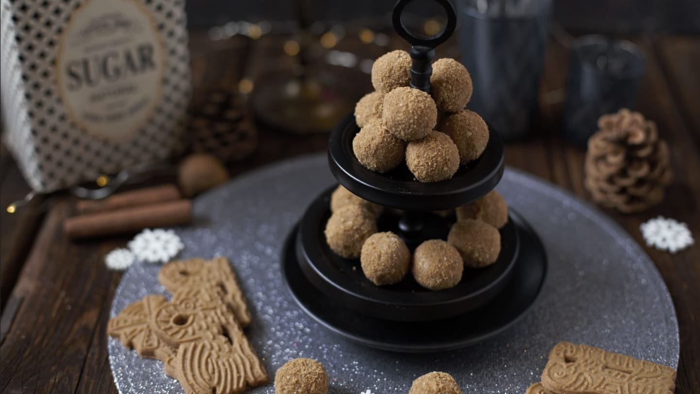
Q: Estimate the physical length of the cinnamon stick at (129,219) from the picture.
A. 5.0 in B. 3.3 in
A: B. 3.3 in
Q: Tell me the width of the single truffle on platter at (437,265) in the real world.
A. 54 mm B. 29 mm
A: B. 29 mm
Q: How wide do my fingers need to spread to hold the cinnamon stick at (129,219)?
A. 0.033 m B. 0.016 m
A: B. 0.016 m
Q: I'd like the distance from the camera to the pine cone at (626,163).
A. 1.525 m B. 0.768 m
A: B. 0.768 m
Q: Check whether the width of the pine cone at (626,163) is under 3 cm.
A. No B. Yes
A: A. No
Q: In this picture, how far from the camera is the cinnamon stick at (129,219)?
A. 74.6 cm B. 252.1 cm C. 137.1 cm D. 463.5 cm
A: A. 74.6 cm
